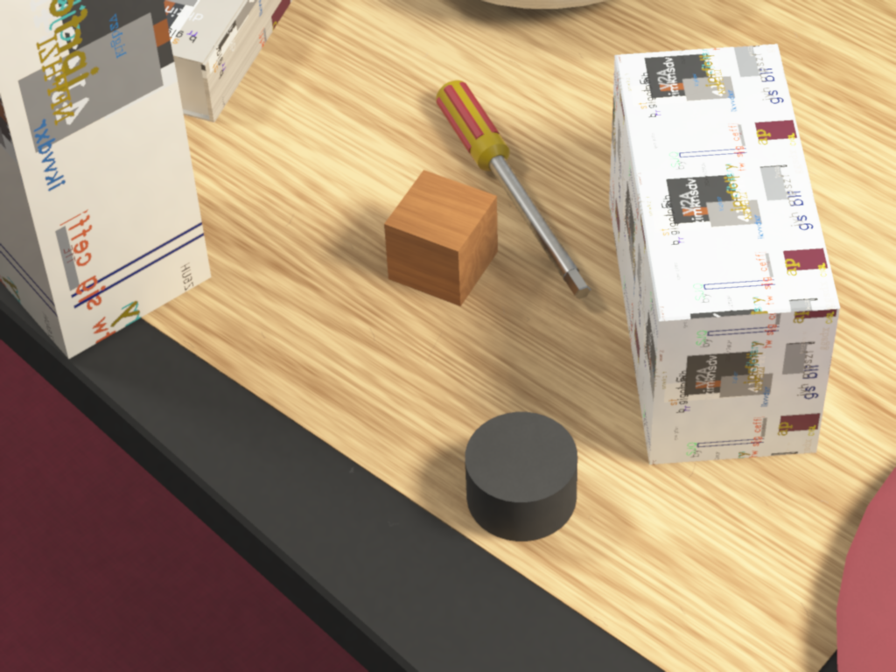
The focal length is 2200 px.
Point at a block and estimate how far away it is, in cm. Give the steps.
Position in the image: (441, 237)
Edges: (420, 290), (461, 183)
Apparent size = √((461 - 420)² + (290 - 183)²) = 115 px
Actual size ≈ 4.4 cm
Distance = focal length × actual size / apparent size = 2200 × 4.4 / 115 = 84.2 cm
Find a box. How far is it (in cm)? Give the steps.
Position in the image: (719, 255)
Edges: (692, 50), (755, 456)
Apparent size = √((755 - 692)² + (456 - 50)²) = 411 px
Actual size ≈ 15.0 cm
Distance = focal length × actual size / apparent size = 2200 × 15.0 / 411 = 80.3 cm
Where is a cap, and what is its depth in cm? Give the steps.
Position in the image: (521, 476)
Edges: (521, 412), (521, 541)
Apparent size = 541 - 412 = 129 px
Actual size ≈ 4.5 cm
Distance = focal length × actual size / apparent size = 2200 × 4.5 / 129 = 76.7 cm
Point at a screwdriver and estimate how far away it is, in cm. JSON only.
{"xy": [495, 161], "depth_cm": 87.5}
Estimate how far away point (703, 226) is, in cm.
75.4
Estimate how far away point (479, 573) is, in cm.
76.4
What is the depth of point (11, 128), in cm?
73.6
